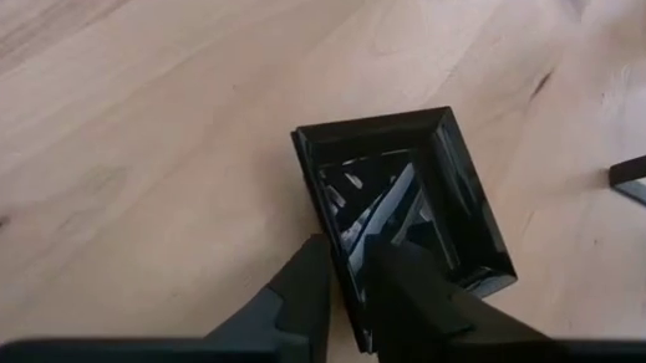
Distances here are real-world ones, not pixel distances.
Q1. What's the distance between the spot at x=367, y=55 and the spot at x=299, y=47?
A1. ~0.031 m

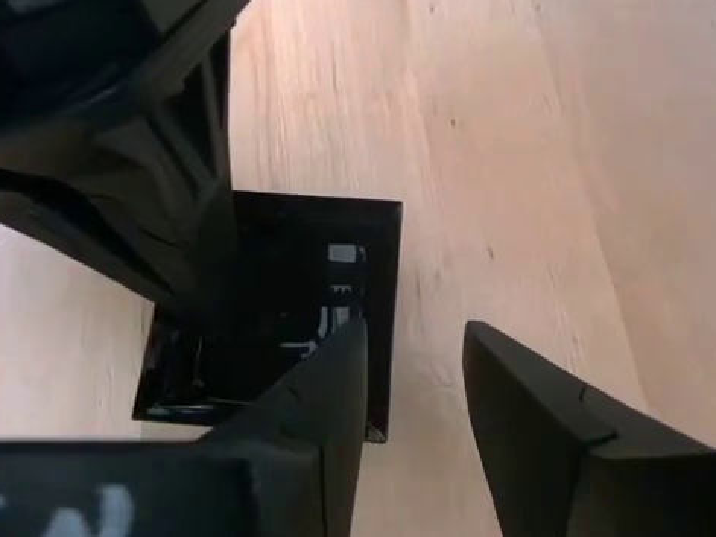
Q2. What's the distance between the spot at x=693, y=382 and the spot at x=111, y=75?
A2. ~0.159 m

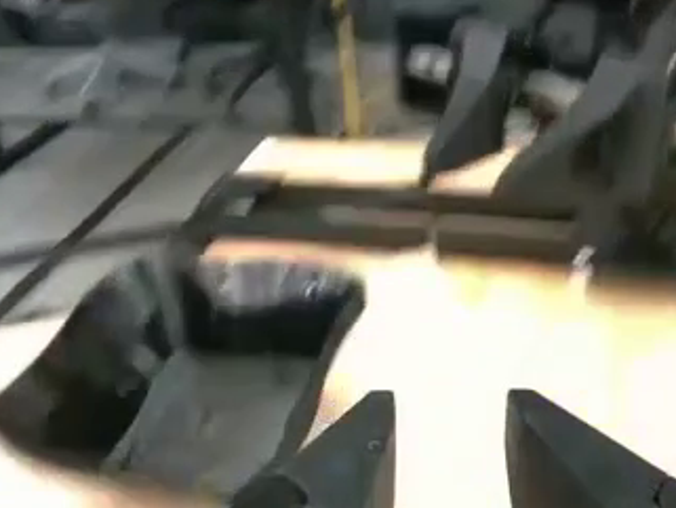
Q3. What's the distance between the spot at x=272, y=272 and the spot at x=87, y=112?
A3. ~3.793 m

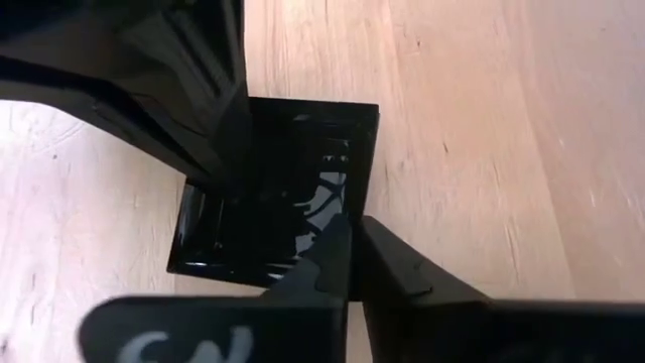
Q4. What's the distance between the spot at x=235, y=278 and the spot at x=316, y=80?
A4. ~0.084 m

